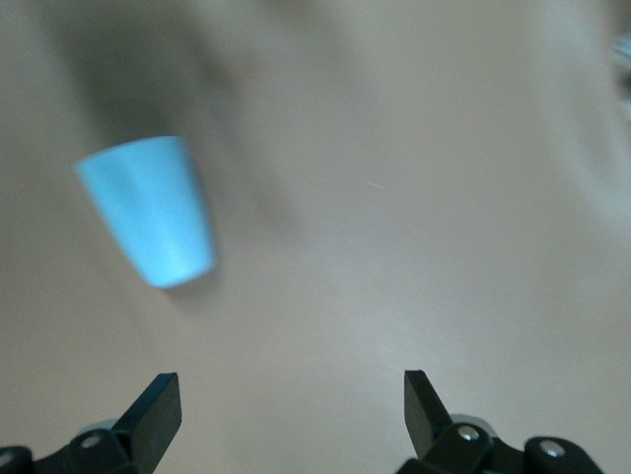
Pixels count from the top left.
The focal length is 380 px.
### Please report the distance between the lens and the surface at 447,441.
It's about 10.1 centimeters away.

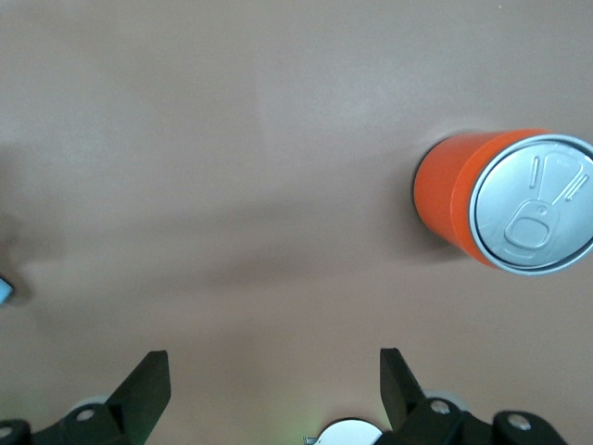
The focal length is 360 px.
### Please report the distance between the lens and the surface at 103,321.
It's about 69.3 centimeters away.

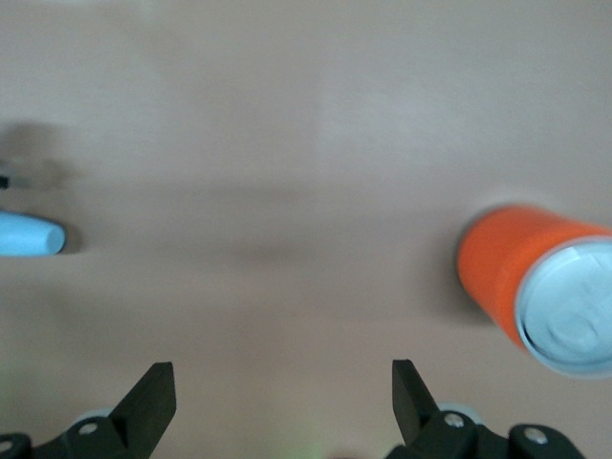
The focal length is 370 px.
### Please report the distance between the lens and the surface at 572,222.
It's about 45.4 centimeters away.

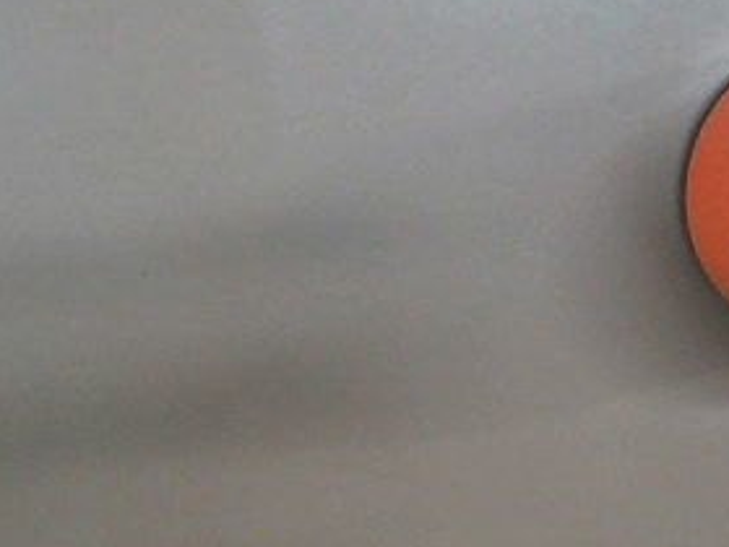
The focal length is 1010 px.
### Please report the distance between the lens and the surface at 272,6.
It's about 59.5 centimeters away.

